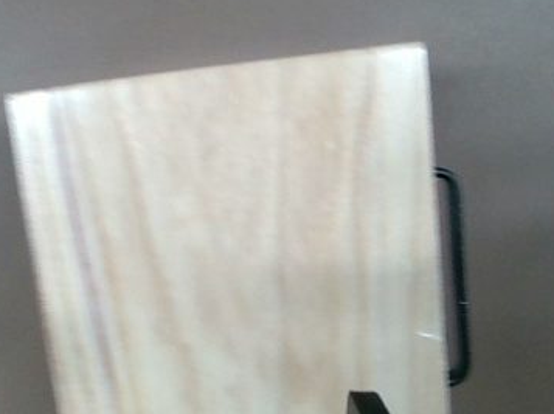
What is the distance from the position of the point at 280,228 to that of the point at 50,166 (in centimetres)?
14.9

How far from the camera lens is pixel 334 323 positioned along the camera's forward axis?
396 mm

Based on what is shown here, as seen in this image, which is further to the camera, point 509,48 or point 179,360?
point 509,48

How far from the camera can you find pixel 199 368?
0.391 meters

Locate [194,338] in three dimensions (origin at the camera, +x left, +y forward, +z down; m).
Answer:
(0.054, 0.387, 0.085)

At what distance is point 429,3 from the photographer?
579 mm

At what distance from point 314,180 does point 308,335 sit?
101 millimetres

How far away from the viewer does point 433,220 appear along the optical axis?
395 mm

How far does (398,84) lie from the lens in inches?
14.90

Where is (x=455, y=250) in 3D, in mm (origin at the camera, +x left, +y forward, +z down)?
(-174, 617, 43)

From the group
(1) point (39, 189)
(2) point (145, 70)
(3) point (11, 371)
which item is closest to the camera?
(1) point (39, 189)

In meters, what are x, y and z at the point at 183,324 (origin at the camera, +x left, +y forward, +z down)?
(0.060, 0.385, 0.076)

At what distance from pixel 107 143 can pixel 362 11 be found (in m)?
0.316

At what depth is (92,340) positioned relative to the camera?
0.381 metres

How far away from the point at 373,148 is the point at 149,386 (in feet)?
0.692

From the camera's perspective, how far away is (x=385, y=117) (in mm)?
380

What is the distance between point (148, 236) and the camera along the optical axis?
0.373 meters

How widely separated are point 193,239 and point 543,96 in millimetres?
402

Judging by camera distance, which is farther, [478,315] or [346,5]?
[478,315]

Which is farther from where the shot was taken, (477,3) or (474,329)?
(474,329)

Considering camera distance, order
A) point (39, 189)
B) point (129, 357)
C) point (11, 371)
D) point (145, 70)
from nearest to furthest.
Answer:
point (39, 189) → point (129, 357) → point (145, 70) → point (11, 371)

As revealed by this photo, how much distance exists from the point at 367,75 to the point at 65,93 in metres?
0.185

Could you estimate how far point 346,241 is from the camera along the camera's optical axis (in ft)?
1.276
